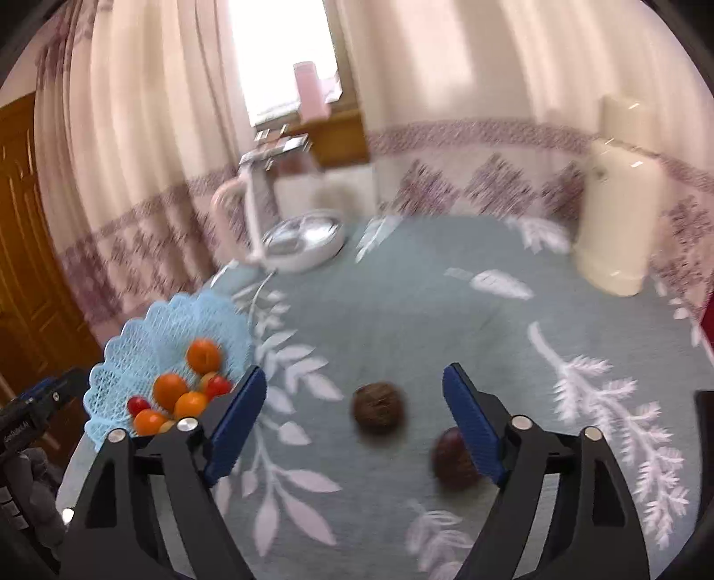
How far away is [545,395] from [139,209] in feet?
3.127

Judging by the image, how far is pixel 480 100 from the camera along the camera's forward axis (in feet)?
1.199

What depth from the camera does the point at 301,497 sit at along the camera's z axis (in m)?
0.152

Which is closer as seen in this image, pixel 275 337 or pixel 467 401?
pixel 467 401

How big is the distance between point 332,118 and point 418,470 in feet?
1.982

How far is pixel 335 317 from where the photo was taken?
30.3cm

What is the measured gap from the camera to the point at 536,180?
1.311ft

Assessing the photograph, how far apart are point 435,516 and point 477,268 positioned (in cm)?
28.5

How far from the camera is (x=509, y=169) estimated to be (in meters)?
0.416

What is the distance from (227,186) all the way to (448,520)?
42.9 centimetres

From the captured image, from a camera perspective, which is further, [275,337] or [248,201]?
[248,201]

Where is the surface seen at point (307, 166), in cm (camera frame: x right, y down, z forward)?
(-6.9, -18.7, 36.7)

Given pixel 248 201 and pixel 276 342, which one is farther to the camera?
pixel 248 201

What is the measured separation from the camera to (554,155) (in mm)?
386

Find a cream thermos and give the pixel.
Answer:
(620, 200)

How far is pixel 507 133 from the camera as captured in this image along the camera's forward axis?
377 mm

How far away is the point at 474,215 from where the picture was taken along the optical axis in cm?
45.4

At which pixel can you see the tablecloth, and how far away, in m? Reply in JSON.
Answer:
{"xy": [401, 312], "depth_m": 0.290}

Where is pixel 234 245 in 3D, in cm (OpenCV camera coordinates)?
(-17.6, -7.1, 36.9)

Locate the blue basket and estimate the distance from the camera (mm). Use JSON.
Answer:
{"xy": [151, 339], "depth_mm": 271}
